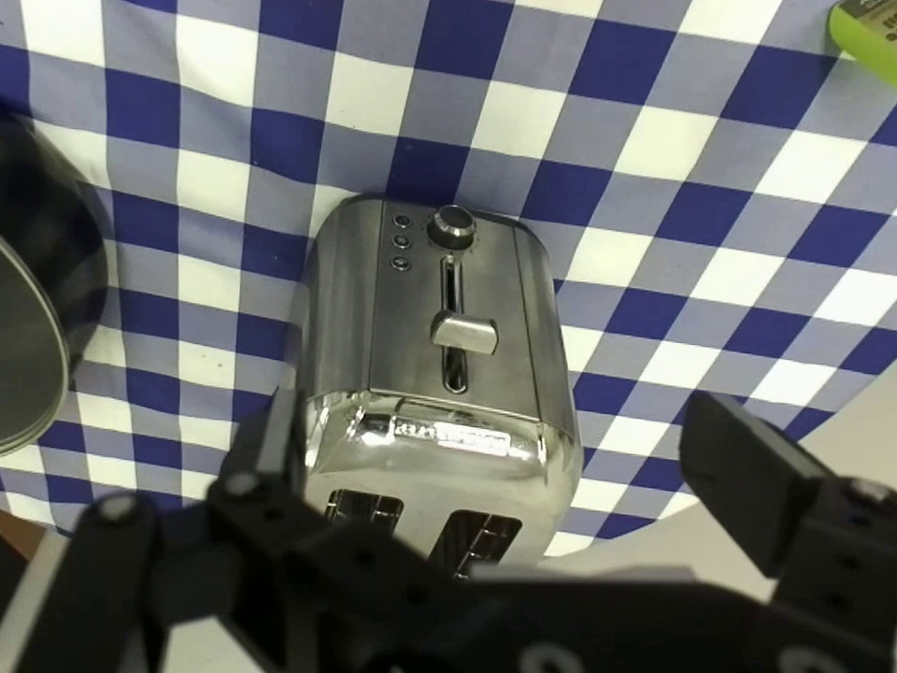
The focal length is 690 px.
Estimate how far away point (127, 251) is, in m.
0.48
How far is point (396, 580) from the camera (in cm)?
8.6
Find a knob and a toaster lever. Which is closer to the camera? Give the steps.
Knob: at (450, 227), depth ≈ 38.0 cm
Toaster lever: at (467, 333), depth ≈ 30.9 cm
Comparison: 30.9 < 38.0
Answer: toaster lever
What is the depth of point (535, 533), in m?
0.34
